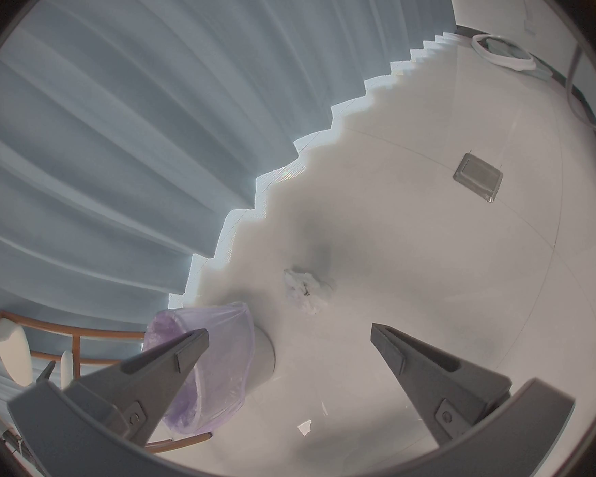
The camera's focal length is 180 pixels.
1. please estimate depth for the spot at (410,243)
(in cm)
35.2 cm from the camera.
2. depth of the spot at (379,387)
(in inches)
The spot at (379,387) sits about 10.5 in away.
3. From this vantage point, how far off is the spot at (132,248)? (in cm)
41.3 cm, roughly.
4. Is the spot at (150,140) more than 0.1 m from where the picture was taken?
yes
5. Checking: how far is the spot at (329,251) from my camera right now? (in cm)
Around 43.2 cm.
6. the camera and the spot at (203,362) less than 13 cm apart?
no
